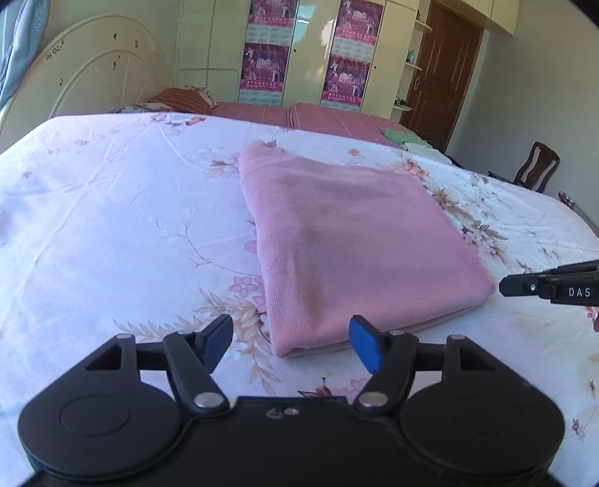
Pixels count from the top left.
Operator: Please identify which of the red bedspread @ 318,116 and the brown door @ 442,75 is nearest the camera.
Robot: Of the brown door @ 442,75 and the red bedspread @ 318,116, the one nearer the lens is the red bedspread.
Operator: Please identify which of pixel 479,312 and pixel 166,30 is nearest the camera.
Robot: Of pixel 166,30 and pixel 479,312, the one nearer the lens is pixel 479,312.
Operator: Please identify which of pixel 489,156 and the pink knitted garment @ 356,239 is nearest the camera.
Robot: Of the pink knitted garment @ 356,239 and pixel 489,156, the one nearer the lens is the pink knitted garment @ 356,239.
